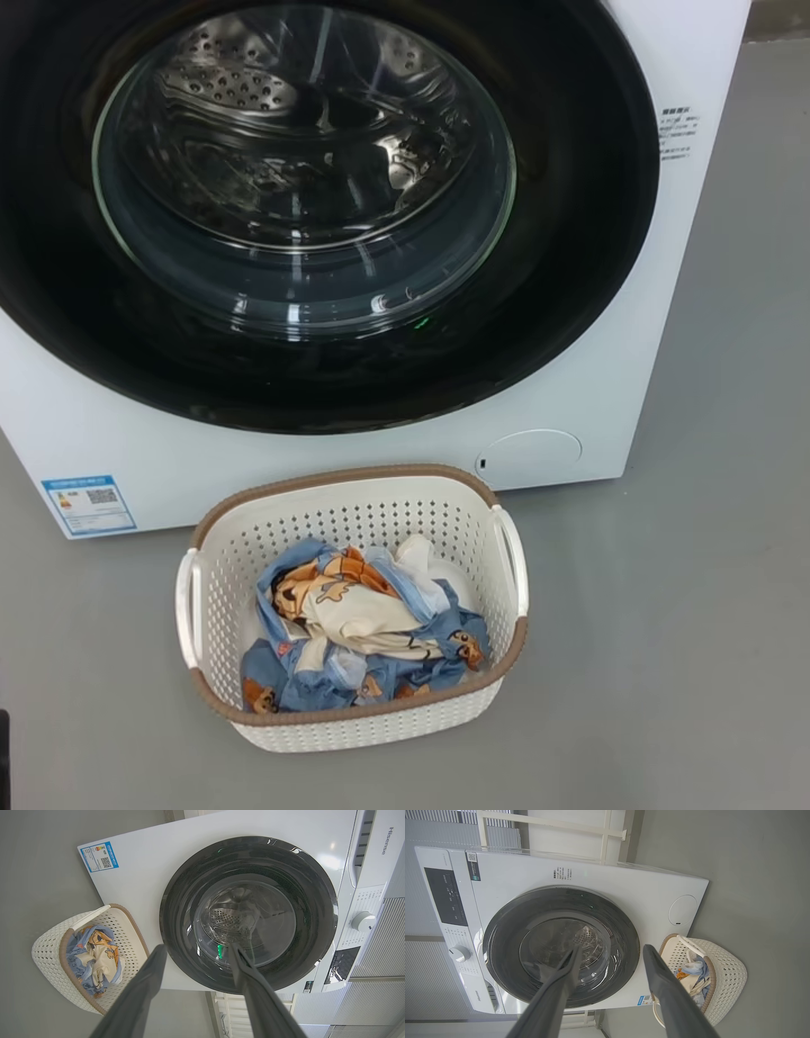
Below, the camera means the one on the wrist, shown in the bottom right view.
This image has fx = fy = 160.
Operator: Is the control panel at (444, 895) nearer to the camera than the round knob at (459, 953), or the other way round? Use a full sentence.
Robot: In the depth comparison of the round knob at (459, 953) and the control panel at (444, 895), the closer one is the control panel.
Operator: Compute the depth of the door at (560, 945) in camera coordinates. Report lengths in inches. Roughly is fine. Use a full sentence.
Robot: The estimated depth of the door at (560, 945) from the camera is 21in.
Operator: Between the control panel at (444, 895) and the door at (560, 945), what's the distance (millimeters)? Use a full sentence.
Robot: From the control panel at (444, 895) to the door at (560, 945) it is 332mm.
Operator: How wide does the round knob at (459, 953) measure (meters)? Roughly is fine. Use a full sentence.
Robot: The true width of the round knob at (459, 953) is 0.06m.
